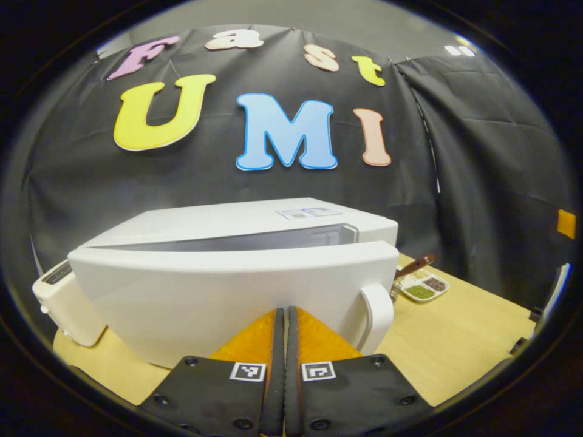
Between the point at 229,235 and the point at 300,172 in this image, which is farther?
the point at 300,172

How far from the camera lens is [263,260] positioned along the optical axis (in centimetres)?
13.4

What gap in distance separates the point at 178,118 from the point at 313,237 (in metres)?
0.58

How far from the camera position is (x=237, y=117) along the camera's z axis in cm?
53.1

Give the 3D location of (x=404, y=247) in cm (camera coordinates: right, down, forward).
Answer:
(53.6, 15.3, 80.2)

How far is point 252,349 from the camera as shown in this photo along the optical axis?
0.08m

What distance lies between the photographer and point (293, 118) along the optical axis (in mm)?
603

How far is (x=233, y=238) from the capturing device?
0.19 m

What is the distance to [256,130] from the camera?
56.1cm

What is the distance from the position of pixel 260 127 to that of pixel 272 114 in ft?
0.25

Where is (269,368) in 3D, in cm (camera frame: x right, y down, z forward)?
(-1.0, 8.0, 6.5)

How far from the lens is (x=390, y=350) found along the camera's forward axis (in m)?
0.25

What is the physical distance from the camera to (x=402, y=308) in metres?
0.38

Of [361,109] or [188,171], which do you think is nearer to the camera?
[188,171]

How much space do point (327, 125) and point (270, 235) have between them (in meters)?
0.63

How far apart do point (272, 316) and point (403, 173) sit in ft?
3.04

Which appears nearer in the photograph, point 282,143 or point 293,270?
point 293,270

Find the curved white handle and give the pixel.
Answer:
(378, 315)
